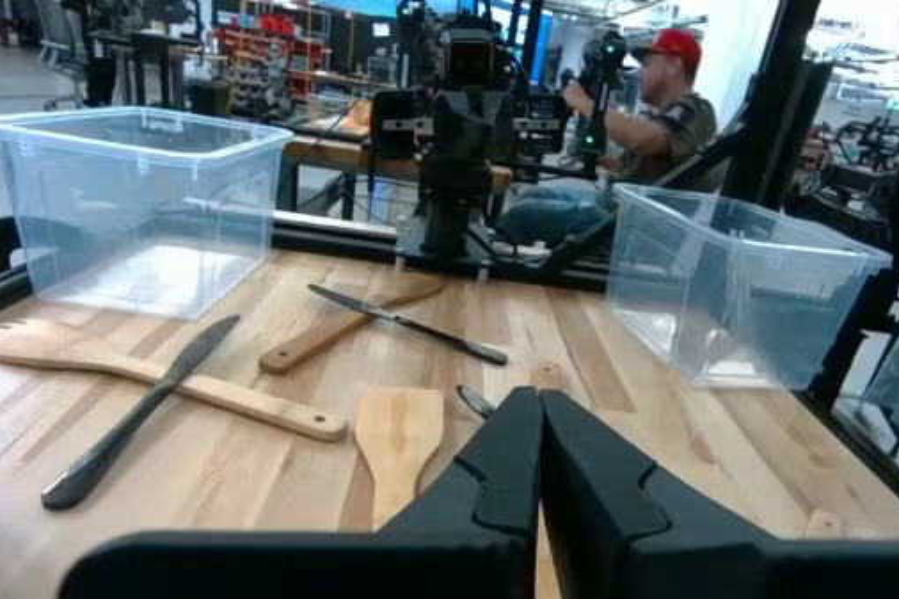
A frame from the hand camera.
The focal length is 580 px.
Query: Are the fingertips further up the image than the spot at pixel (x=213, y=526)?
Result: Yes.
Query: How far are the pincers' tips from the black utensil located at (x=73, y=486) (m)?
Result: The black utensil located at (x=73, y=486) is 0.283 meters away.
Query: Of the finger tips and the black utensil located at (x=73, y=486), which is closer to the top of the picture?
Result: The finger tips are closer to the top edge than the black utensil located at (x=73, y=486).
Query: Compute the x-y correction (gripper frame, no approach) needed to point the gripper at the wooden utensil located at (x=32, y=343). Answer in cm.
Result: Aligning the claw with the wooden utensil located at (x=32, y=343) in the tool frame takes 32.1 centimeters to the left and 9.0 centimeters down.
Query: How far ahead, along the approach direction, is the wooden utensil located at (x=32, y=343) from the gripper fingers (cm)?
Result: Looks like 26.4 centimeters.
